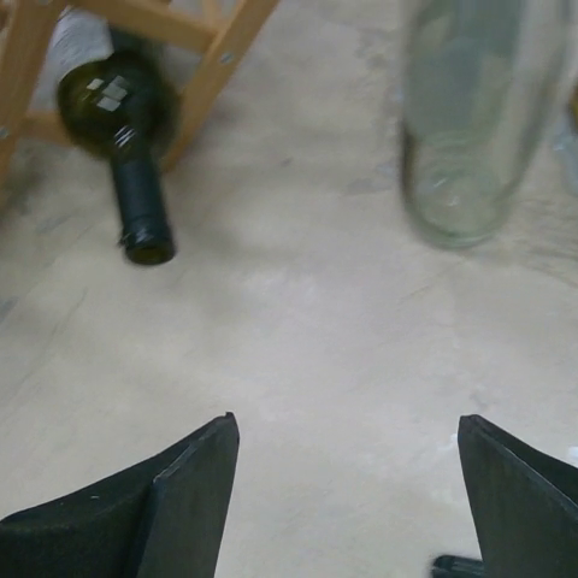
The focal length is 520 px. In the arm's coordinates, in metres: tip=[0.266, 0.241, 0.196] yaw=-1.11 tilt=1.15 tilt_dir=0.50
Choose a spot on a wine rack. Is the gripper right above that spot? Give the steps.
Wine rack: at (7, 29)
Spot straight below the gripper: (376, 479)
Gap right in the picture ≈ -0.187 m
Gap up in the picture ≈ 0.219 m
Picture right, in the arm's axes = (cos(yaw), sin(yaw)) = (cos(-1.11), sin(-1.11)) = (0.445, -0.896)
Picture up, in the arm's axes = (-sin(yaw), cos(yaw)) = (0.896, 0.445)
Move = gap right · picture right + gap up · picture up = -0.187 · (0.445, -0.896) + 0.219 · (0.896, 0.445) = (0.113, 0.265) m
Target = tip + move = (0.266, 0.241) + (0.113, 0.265) = (0.379, 0.506) m
Distance to move = √(0.113² + 0.265²) = 0.288 m
Lined up (within 0.02 m)? 0.288 ≥ 0.02, so no
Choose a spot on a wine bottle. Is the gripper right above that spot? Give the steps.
Wine bottle: at (114, 90)
Spot straight below the gripper: (376, 479)
Gap right in the picture ≈ -0.145 m
Gap up in the picture ≈ 0.211 m
Picture right, in the arm's axes = (cos(yaw), sin(yaw)) = (cos(-1.11), sin(-1.11)) = (0.445, -0.896)
Picture up, in the arm's axes = (-sin(yaw), cos(yaw)) = (0.896, 0.445)
Move = gap right · picture right + gap up · picture up = -0.145 · (0.445, -0.896) + 0.211 · (0.896, 0.445) = (0.125, 0.224) m
Target = tip + move = (0.266, 0.241) + (0.125, 0.224) = (0.391, 0.465) m
Distance to move = √(0.125² + 0.224²) = 0.257 m
Lined up (within 0.02 m)? 0.257 ≥ 0.02, so no
